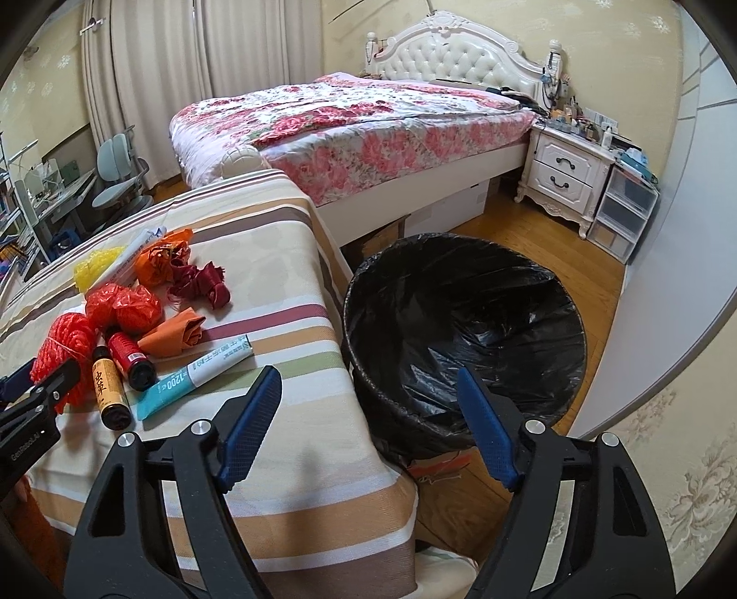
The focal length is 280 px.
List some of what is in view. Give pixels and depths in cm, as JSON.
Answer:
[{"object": "bed", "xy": [368, 120], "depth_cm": 70.1}, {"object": "tube", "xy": [198, 373], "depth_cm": 14.3}, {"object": "white nightstand", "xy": [561, 175], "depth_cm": 124.6}, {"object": "black-lined trash bin", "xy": [465, 336], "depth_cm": 40.2}]

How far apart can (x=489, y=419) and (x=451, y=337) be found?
1.095 feet

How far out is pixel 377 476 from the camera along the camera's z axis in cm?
12.3

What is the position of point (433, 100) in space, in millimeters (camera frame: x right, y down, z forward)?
(280, -863, 1002)

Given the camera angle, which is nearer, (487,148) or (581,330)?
(581,330)

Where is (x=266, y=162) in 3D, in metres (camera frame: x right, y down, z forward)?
(-0.227, -0.295, 0.543)

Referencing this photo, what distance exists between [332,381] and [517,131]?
5.248 feet

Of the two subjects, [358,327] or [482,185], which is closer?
[358,327]

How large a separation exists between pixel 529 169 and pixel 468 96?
580 mm

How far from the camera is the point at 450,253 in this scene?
1.223 ft

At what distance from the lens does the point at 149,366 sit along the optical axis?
0.14 m

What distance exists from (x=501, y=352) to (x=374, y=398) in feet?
0.70

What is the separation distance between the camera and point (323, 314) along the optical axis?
0.20 m

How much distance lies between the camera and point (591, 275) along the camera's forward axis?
44.16 inches

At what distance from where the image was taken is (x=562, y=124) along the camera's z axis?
117.4 centimetres

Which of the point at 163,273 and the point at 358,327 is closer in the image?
the point at 163,273

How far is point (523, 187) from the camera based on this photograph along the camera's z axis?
4.948 feet

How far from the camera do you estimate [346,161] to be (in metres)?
0.70
